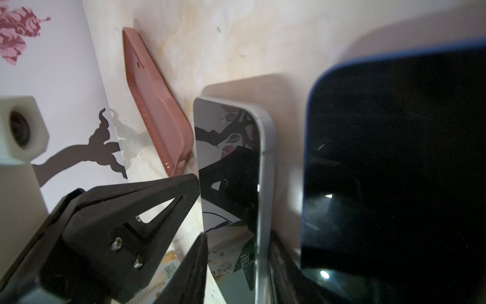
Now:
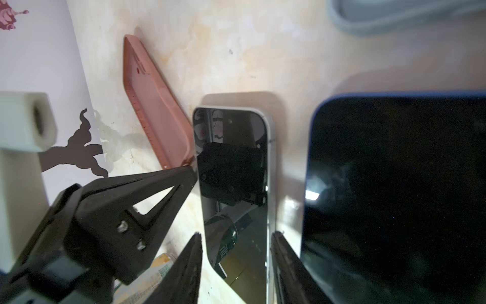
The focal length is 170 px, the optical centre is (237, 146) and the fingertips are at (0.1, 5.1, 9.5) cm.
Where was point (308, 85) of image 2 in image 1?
[306, 57]
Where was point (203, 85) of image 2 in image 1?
[195, 73]
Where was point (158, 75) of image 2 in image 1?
[154, 67]
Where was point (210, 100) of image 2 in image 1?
[206, 93]
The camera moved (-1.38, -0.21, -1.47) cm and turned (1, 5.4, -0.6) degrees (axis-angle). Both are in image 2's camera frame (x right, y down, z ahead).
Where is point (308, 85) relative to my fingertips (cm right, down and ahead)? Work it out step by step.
Same point in image 1: (306, 57)
Lens distortion: small
Without the rotation = (306, 57) rotated by (-1, -5.4, 0.6) degrees = (288, 64)
Shift in y = 64 - 85 = -21 px
Pixels from centre = 64 - 146 = -82 px
Depth = (focal length × move down - pixels from centre × move ahead) / shift = (170 × (-0.21) - (-82) × (-1.47)) / (-21) = (-35.7 - 120.54) / (-21) = -156.24 / (-21) = 7.4 cm
Right of the camera ≈ 3.1 cm
Down from the camera ≈ -2.5 cm
Offset = (right, down, depth) - fingertips = (3.1, -2.5, 7.4) - (0.1, 5.1, 9.5) = (3.0, -7.6, -2.1) cm
Between the fingers? no
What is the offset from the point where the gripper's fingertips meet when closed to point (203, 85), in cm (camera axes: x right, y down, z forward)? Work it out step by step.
Same point in image 1: (195, 73)
Lens distortion: small
Without the rotation = (195, 73) rotated by (-1, -5.4, 0.6) degrees = (179, 74)
Shift in x = 179 - 203 = -24 px
Pixels from centre = 179 - 237 = -58 px
Depth = (focal length × move right - pixels from centre × move ahead) / shift = (170 × (-1.38) - (-58) × (-1.47)) / (-24) = (-234.6 - 85.26) / (-24) = -319.86 / (-24) = 13.3 cm
Right of the camera ≈ -2.6 cm
Down from the camera ≈ -4.4 cm
Offset = (right, down, depth) - fingertips = (-2.6, -4.4, 13.3) - (0.1, 5.1, 9.5) = (-2.7, -9.5, 3.8) cm
Between the fingers? no
